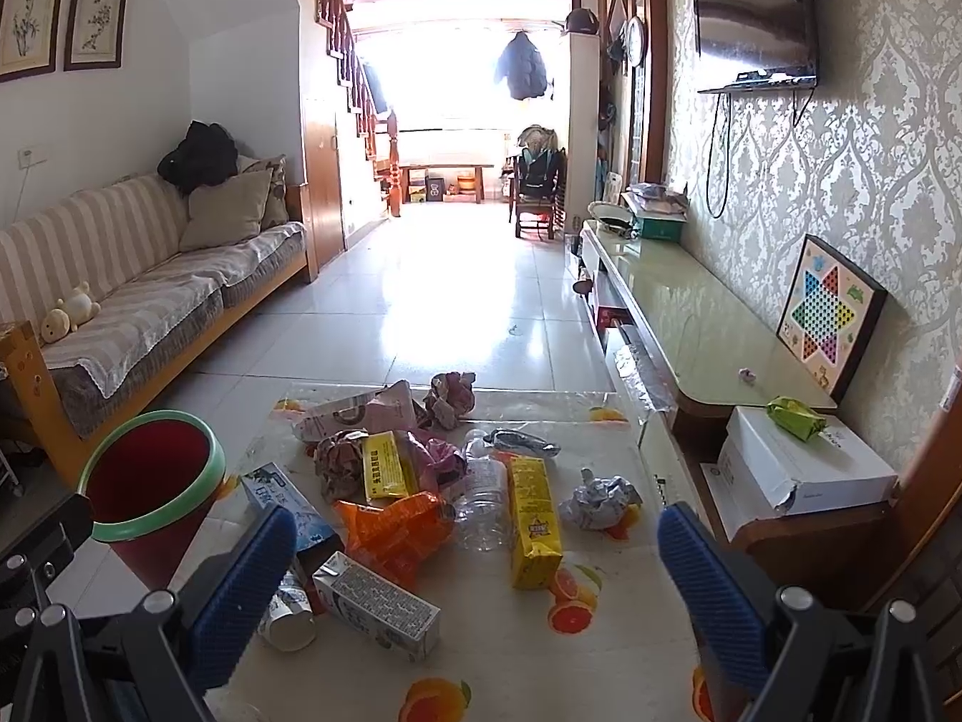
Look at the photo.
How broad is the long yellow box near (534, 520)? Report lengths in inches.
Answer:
About 1.7in across.
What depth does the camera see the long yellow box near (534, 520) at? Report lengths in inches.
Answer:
The depth is 15.4in.
